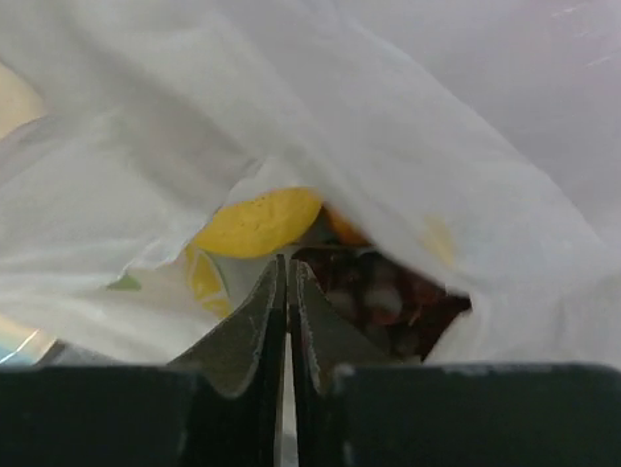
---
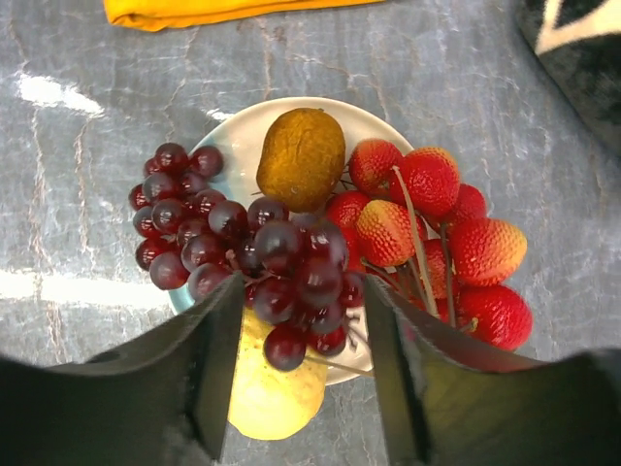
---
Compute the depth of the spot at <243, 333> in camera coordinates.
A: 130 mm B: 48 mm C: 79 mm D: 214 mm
D

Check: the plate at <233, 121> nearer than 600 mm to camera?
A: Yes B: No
A

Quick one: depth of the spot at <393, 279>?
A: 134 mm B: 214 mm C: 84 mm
B

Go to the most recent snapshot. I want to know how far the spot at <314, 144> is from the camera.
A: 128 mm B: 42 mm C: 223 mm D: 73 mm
C

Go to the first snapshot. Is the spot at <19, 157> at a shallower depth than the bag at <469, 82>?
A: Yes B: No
A

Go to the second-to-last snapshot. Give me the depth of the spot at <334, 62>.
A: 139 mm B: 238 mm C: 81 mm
B

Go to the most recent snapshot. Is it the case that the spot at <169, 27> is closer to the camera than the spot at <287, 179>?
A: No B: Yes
A

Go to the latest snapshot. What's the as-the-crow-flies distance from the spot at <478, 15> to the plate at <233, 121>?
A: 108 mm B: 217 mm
B

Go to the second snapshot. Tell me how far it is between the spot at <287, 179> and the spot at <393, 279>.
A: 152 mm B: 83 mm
B

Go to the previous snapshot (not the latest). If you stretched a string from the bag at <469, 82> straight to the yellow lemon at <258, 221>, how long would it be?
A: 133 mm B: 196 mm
A

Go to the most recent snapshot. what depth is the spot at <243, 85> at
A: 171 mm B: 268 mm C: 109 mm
B

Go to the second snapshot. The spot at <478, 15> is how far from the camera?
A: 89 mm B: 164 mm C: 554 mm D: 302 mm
D

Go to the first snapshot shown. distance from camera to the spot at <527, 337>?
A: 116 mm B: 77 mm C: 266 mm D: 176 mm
C

